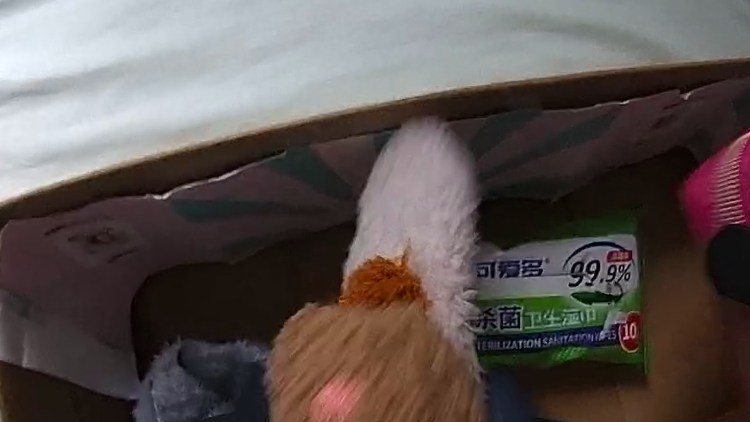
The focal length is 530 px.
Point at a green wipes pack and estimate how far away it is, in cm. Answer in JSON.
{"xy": [564, 299], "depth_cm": 19.1}
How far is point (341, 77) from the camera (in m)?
0.234
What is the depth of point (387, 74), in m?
0.235
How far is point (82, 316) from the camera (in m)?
0.164
